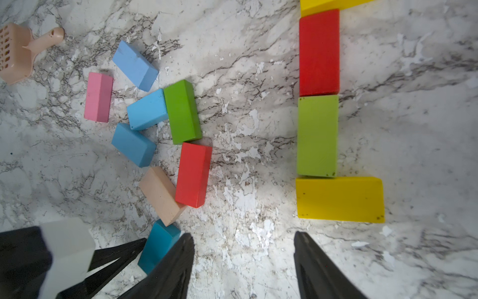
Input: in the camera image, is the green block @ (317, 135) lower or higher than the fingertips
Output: higher
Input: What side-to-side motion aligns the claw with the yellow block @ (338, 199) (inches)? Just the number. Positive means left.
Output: -3.0
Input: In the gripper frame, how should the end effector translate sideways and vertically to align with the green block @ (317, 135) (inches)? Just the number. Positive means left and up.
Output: -2.4, 1.4
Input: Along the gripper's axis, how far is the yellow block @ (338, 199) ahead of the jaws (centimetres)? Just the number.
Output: 3.8
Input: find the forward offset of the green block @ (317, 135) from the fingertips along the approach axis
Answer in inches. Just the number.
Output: 2.5
